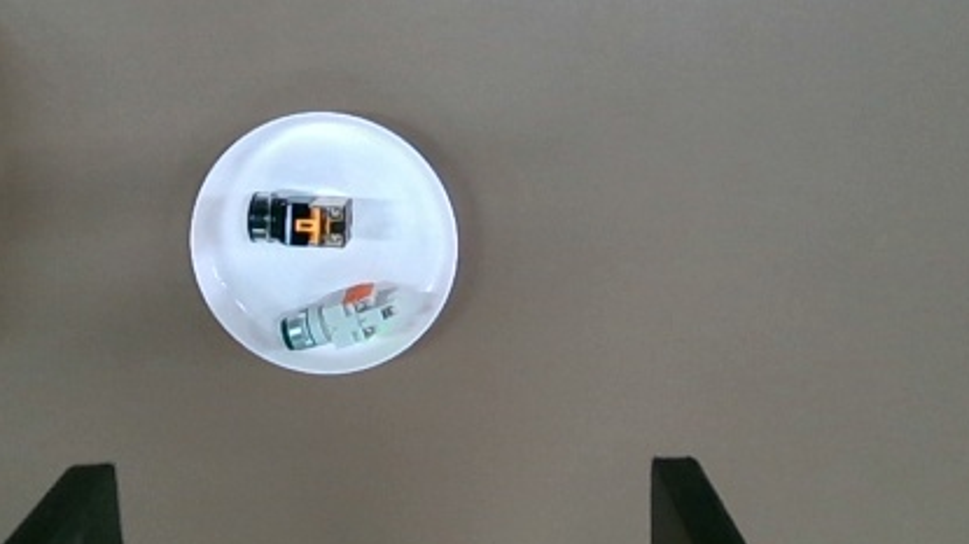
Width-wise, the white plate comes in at 18.4 centimetres.
